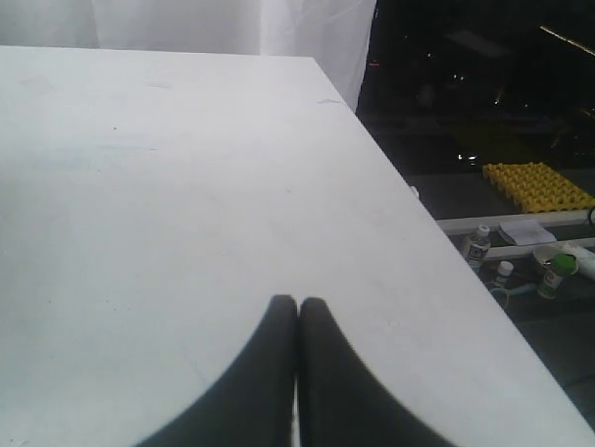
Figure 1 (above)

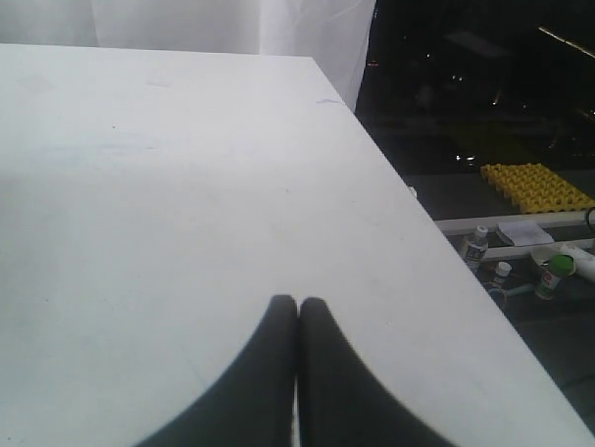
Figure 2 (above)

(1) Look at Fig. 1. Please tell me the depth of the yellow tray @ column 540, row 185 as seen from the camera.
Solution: 236.9cm
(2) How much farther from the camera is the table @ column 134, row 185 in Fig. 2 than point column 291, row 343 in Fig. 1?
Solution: 33.6cm
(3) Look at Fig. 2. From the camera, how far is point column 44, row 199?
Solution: 39.9cm
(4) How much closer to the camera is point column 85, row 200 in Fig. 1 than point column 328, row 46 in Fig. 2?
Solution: 43.3cm
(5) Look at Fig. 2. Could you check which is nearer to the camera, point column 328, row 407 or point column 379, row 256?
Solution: point column 328, row 407
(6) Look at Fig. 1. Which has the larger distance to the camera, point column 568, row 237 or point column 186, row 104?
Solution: point column 568, row 237
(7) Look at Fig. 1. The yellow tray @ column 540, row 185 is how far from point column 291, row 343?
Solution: 257.5cm
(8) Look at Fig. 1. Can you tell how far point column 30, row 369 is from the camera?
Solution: 28.4cm
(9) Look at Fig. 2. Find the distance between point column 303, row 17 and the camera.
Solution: 79.3cm
